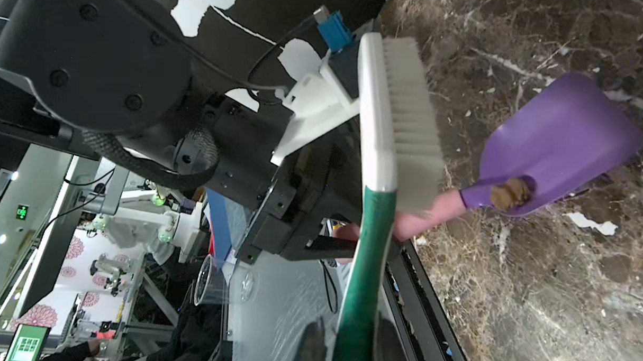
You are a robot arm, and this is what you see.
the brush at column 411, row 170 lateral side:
Right.
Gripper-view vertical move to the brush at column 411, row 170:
Up.
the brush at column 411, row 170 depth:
11.7cm.
